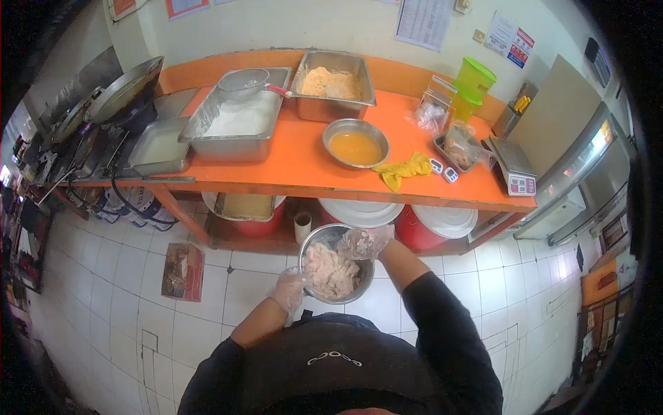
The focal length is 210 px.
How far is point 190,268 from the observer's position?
112.0cm

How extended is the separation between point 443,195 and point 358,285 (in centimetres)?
46.8

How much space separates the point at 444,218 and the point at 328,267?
839 mm

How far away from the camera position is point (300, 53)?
0.909 m

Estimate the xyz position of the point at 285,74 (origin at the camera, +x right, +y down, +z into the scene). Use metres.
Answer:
(-0.141, -0.572, 0.783)

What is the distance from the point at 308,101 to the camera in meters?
0.742

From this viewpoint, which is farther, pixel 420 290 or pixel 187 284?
pixel 187 284

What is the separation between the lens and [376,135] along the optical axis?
27.61 inches

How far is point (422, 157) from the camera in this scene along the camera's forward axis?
744 millimetres

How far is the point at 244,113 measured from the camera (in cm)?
82.4

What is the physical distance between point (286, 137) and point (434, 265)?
1.381 m

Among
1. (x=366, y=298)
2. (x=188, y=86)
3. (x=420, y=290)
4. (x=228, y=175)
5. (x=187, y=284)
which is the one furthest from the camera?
(x=366, y=298)

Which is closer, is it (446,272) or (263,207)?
(263,207)

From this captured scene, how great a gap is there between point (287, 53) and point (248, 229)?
43.07 inches

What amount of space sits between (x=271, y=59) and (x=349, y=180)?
807 millimetres

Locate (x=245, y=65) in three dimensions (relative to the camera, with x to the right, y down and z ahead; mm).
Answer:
(-391, -764, 916)

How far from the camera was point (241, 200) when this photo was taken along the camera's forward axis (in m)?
0.986

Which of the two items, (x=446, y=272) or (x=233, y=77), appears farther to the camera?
(x=446, y=272)

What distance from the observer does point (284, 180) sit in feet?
2.238

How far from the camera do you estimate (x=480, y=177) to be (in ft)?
2.352

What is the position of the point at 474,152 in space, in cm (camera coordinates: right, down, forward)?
(71.3, -24.3, 74.9)

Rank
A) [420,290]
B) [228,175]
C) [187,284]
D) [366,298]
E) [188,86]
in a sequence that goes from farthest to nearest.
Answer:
[366,298] > [187,284] > [188,86] > [228,175] > [420,290]

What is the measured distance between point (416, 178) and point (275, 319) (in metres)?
0.643
